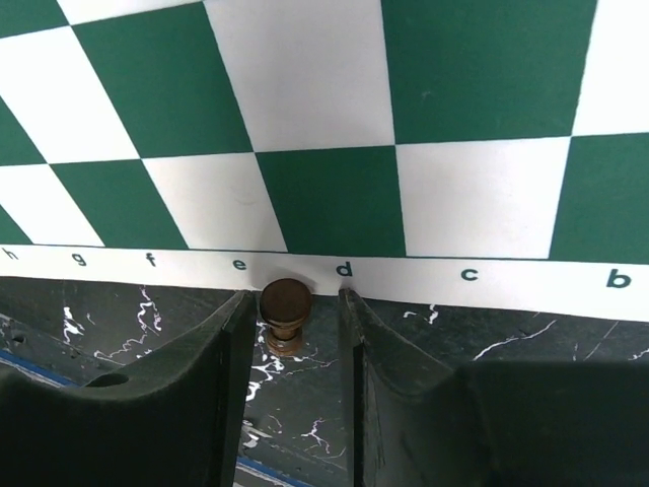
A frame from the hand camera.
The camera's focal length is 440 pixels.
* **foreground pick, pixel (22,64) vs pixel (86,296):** Pixel (22,64).
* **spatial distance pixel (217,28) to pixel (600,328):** 132mm.
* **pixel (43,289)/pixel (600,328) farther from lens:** Pixel (43,289).
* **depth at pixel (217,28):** 95mm.
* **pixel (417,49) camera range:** 88mm.
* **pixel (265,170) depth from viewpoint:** 119mm.
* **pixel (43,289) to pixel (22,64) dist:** 123mm.
